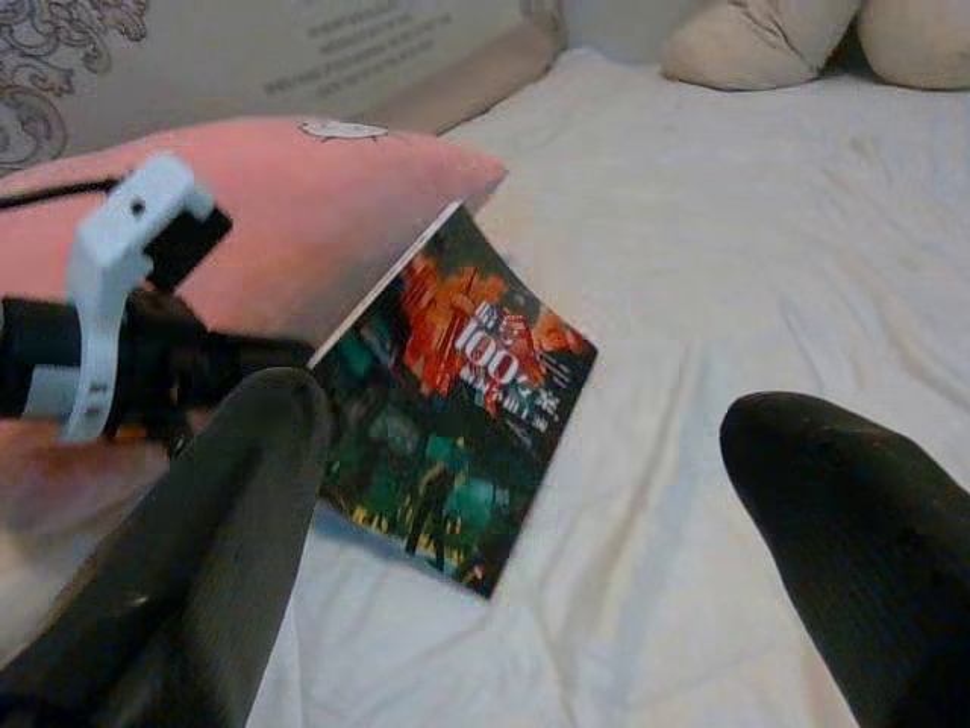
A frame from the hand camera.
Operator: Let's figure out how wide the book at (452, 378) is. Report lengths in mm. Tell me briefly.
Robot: Looks like 140 mm.
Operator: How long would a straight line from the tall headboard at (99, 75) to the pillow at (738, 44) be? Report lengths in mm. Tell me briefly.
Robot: 834 mm or so.
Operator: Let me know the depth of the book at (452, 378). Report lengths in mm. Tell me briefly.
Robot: About 351 mm from the camera.
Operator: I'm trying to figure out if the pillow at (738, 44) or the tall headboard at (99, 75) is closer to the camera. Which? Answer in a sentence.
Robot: That would be the tall headboard.
